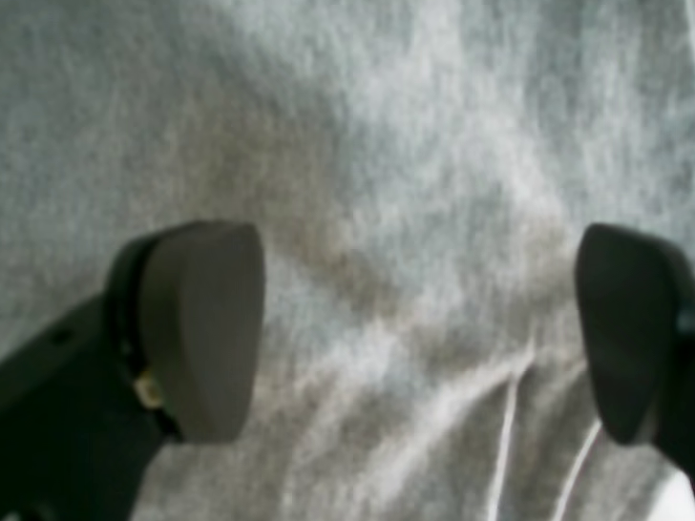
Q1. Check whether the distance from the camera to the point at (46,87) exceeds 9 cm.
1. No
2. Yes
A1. 2

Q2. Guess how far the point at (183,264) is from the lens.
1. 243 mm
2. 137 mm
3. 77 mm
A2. 3

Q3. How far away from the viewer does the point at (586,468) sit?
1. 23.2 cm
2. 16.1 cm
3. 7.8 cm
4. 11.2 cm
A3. 4

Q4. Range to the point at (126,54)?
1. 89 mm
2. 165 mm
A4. 2

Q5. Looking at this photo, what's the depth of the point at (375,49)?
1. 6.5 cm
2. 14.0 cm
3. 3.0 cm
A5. 2

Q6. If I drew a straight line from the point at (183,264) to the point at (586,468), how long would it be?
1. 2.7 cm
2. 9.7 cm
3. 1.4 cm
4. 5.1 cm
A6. 2

